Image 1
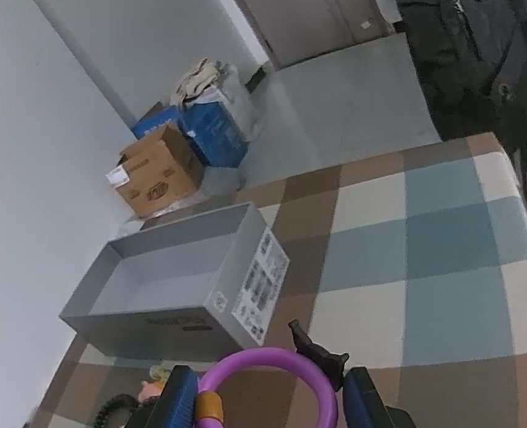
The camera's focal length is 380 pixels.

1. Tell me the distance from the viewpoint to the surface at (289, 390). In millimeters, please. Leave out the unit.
208
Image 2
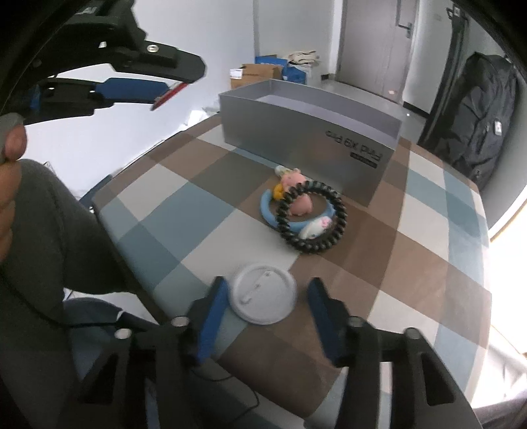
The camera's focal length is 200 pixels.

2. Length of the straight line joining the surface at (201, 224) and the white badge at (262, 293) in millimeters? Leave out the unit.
77
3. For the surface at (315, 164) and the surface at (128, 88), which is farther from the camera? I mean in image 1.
surface at (128, 88)
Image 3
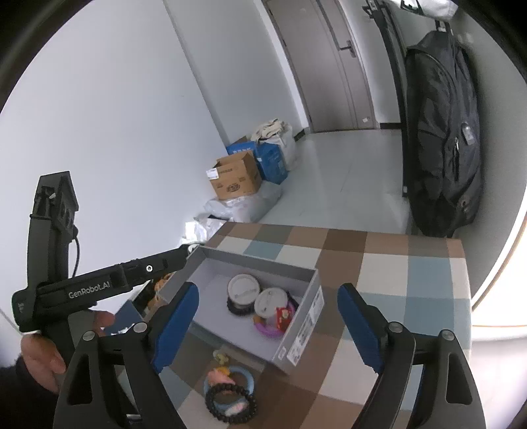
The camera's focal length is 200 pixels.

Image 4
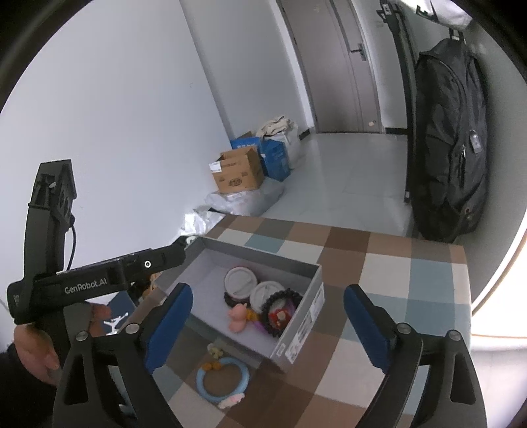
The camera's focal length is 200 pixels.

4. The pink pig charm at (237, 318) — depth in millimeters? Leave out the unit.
209
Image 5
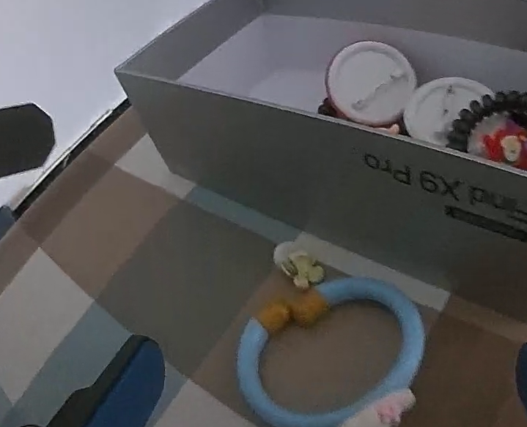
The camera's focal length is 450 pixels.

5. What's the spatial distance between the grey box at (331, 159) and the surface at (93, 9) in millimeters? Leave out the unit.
997
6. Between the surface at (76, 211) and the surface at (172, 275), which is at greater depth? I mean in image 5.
surface at (76, 211)
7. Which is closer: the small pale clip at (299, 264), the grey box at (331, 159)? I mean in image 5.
grey box
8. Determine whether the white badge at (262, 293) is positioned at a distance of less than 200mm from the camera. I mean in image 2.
Yes.
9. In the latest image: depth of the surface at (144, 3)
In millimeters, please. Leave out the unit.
999
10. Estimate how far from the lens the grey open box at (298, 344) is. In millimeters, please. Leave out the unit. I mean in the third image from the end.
167
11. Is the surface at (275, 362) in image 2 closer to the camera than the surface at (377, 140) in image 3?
Yes.
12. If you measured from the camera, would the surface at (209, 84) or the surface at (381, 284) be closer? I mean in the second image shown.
surface at (381, 284)
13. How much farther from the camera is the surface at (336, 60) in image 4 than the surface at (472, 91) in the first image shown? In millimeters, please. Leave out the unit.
1171
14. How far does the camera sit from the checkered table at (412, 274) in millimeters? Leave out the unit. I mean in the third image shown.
199
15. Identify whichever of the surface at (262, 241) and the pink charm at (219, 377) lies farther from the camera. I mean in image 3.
surface at (262, 241)
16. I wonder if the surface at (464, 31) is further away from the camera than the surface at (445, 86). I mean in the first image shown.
No.
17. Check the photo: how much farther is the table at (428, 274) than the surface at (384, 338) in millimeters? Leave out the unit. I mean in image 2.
62
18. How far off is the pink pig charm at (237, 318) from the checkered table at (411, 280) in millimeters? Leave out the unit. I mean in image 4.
209
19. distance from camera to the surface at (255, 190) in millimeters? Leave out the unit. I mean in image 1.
432
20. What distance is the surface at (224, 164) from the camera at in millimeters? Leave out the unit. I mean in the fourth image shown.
1110
